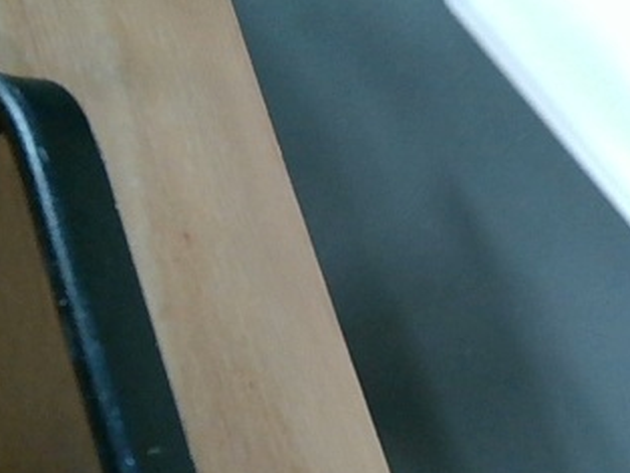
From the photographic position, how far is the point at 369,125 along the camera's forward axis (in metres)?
0.422

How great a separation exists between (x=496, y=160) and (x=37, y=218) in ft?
0.935

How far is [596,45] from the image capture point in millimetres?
336

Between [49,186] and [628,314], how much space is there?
0.940ft

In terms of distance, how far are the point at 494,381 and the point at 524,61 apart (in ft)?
0.529

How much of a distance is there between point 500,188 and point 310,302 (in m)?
0.158

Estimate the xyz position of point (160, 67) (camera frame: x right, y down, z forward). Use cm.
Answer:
(-4.8, -5.4, 25.8)

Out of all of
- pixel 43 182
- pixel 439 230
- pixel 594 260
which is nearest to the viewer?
pixel 43 182

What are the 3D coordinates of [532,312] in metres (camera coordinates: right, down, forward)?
(0.107, 0.038, 0.373)

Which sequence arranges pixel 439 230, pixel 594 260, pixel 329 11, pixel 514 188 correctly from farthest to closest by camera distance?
pixel 329 11 > pixel 439 230 > pixel 514 188 > pixel 594 260

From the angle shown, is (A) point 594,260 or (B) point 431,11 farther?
(B) point 431,11

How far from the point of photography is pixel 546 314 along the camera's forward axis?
1.208ft

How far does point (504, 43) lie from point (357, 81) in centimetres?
9.1

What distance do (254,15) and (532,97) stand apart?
0.185m

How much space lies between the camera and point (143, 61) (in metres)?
0.253

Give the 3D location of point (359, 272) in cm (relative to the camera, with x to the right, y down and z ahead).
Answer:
(2.6, 2.0, 43.5)

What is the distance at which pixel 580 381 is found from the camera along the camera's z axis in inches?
14.19

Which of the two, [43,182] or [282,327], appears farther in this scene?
[282,327]

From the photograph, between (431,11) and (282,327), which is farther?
(431,11)

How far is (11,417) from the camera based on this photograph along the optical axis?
155 mm

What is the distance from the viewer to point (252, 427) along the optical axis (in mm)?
218

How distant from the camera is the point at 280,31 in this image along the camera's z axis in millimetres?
453

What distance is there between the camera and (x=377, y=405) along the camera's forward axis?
1.427 ft
